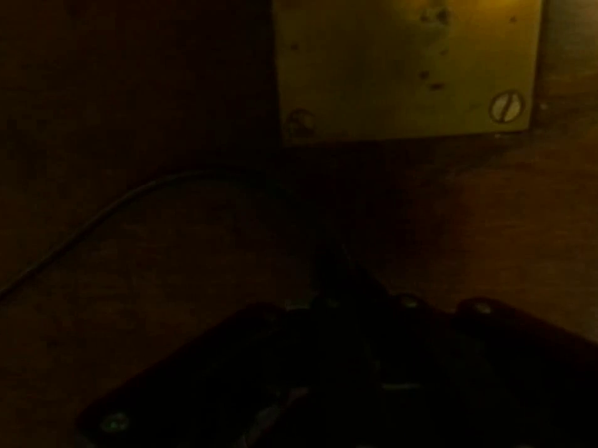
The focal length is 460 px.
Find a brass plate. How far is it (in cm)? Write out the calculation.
Pixel: (405, 73)
Opposite edges: (276, 72), (537, 72)
Size in the image = 537 - 276 = 261 px
Actual size ≈ 7.9 cm
Distance from the camera = focal length * actual size / size in the image = 460 * 7.9 / 261 = 13.9 cm
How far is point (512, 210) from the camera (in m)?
0.153
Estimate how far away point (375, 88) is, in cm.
14.5
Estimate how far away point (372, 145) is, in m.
0.152
